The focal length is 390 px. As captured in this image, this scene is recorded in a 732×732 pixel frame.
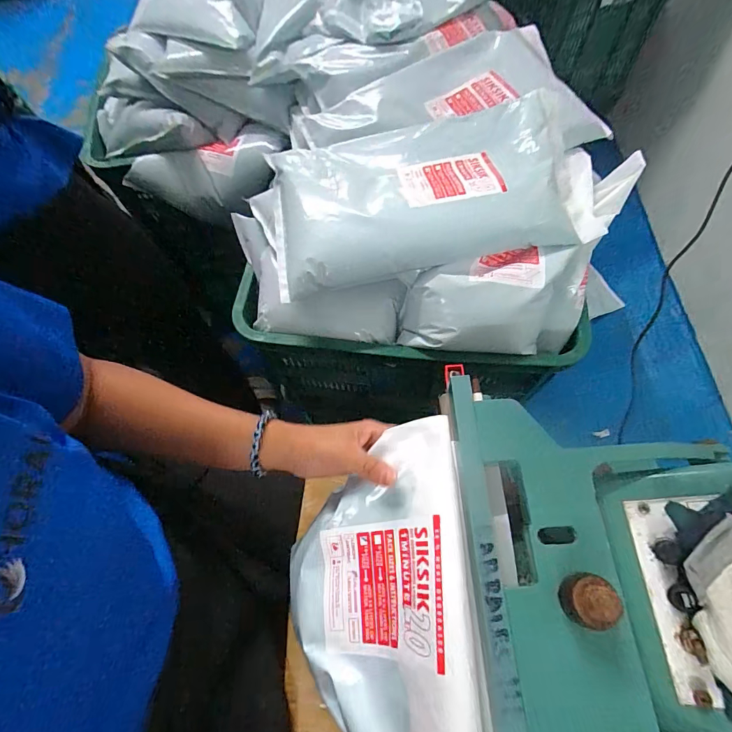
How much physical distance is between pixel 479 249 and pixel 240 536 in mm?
458

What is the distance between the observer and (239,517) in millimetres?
448

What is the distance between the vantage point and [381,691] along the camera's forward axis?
28.3cm

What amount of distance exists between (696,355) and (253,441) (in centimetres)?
120.4

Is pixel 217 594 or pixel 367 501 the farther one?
pixel 217 594

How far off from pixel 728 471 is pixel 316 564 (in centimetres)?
33.9

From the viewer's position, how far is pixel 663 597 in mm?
286

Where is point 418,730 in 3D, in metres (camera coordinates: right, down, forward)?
(0.034, 0.235, 0.250)

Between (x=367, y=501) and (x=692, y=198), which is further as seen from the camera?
(x=692, y=198)

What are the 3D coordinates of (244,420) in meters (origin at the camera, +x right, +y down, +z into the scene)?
(-0.110, 0.050, 0.358)

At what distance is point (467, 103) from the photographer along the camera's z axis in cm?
59.0

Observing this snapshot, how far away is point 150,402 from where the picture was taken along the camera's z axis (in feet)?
1.14

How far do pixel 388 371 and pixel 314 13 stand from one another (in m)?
0.57

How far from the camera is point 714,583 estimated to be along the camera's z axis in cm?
25.9

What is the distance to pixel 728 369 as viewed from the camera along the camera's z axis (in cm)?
100.2

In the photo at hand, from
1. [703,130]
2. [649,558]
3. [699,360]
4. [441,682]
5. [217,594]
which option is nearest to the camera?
[441,682]

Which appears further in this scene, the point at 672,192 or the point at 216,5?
the point at 672,192

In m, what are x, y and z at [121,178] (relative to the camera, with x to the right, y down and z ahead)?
(-0.455, -0.349, 0.740)

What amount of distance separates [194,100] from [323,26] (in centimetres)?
25.6

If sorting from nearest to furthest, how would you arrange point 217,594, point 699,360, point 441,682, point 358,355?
point 441,682, point 217,594, point 358,355, point 699,360

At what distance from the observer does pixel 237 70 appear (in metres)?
0.66

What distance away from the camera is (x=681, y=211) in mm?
1321

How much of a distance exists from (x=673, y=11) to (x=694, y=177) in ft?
1.51
